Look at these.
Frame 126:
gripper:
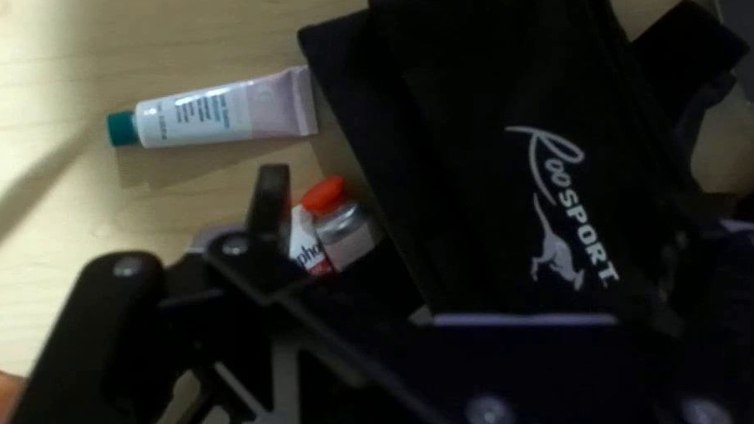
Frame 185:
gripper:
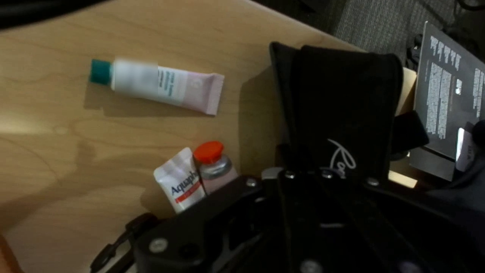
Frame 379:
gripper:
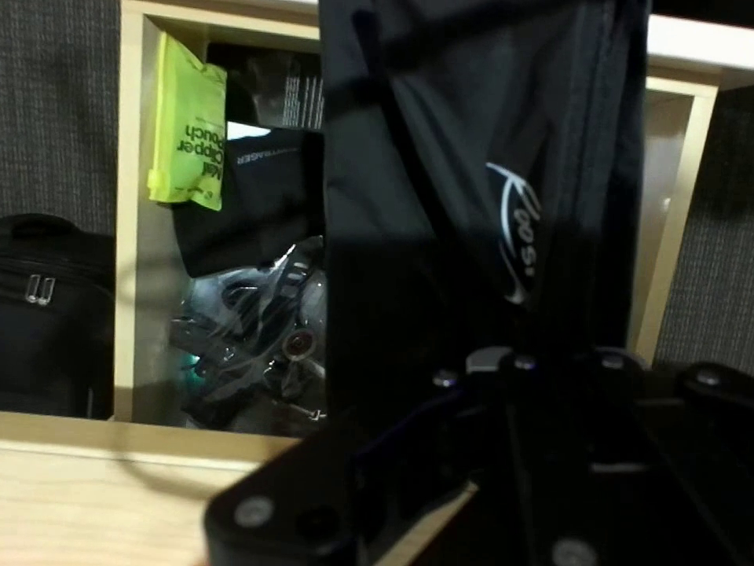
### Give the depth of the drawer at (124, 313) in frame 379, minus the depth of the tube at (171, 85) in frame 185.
20.3 centimetres

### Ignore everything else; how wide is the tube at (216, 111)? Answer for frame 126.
1.9 centimetres

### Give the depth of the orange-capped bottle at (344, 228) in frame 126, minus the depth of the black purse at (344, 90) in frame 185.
3.8 centimetres

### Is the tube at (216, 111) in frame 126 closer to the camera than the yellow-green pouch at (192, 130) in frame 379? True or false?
true

